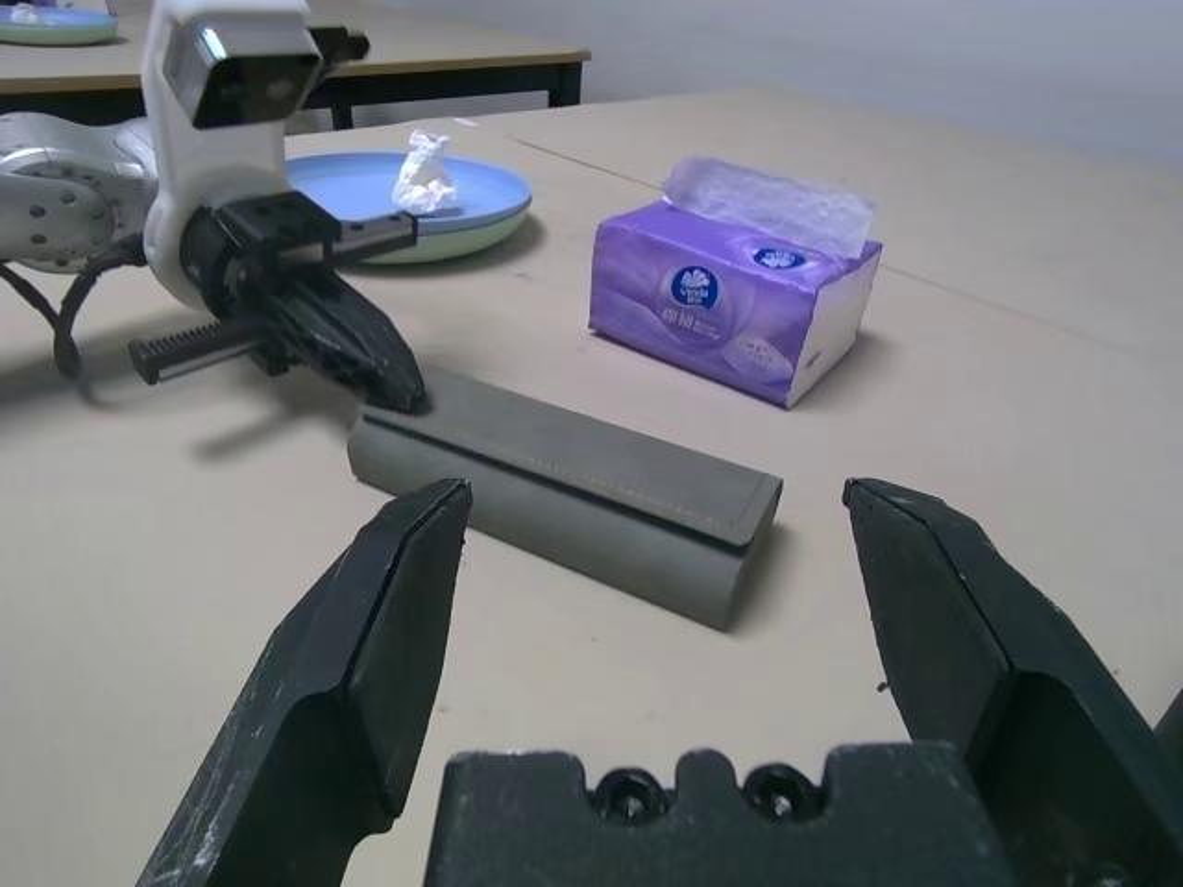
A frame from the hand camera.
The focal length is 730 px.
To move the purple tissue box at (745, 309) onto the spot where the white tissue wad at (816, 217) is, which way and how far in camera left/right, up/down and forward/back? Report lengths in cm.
3.7 centimetres to the right, 4.7 centimetres up and 1.4 centimetres forward
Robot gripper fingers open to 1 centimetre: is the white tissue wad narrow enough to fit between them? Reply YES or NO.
NO
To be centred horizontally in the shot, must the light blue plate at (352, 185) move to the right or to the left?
right
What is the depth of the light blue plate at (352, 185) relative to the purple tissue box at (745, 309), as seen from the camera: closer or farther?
farther
